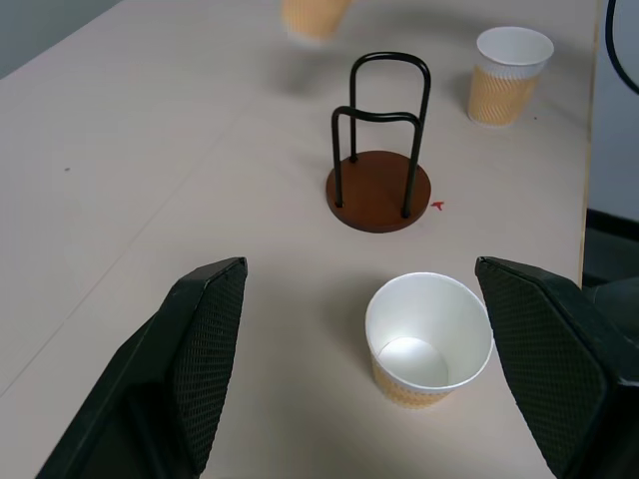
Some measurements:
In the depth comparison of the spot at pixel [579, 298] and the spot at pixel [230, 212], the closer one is the spot at pixel [579, 298].
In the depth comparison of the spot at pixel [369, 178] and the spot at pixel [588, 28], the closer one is the spot at pixel [369, 178].
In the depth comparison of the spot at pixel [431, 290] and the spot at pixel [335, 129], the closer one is the spot at pixel [431, 290].
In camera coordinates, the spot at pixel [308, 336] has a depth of 31 cm.
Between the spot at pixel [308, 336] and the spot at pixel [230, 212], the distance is 16 cm.
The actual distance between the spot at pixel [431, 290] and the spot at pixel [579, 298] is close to 18 cm.
